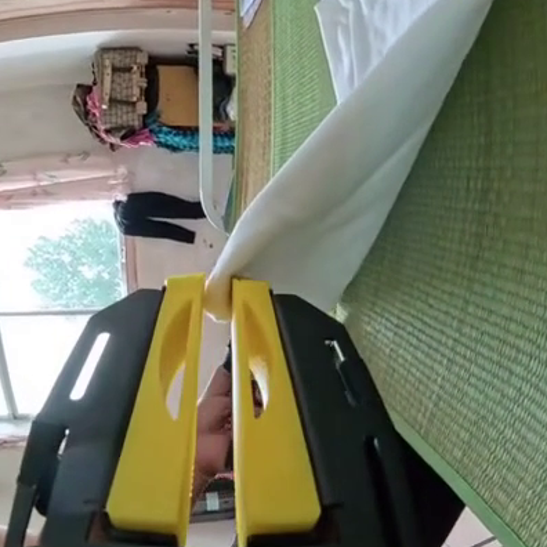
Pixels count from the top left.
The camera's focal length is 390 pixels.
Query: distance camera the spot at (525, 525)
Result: approx. 181 mm
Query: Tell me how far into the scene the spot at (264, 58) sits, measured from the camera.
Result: approx. 720 mm
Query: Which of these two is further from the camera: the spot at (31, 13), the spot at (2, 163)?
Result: the spot at (2, 163)
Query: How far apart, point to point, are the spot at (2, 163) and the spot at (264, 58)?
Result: approx. 2817 mm
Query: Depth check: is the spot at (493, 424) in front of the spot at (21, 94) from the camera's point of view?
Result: yes
